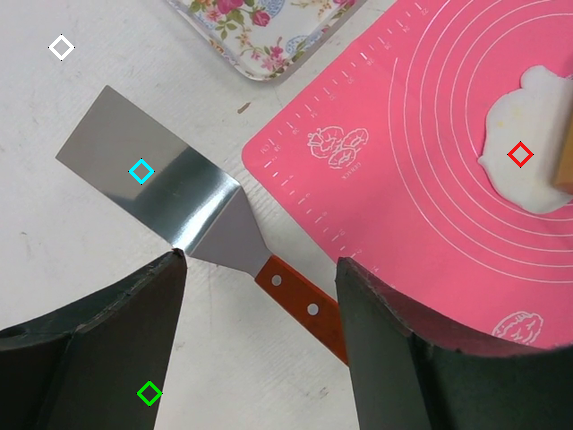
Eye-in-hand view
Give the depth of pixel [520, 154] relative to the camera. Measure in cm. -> 29.9 cm.
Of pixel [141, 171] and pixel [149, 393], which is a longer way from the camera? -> Pixel [141, 171].
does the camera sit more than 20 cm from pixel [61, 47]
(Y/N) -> Y.
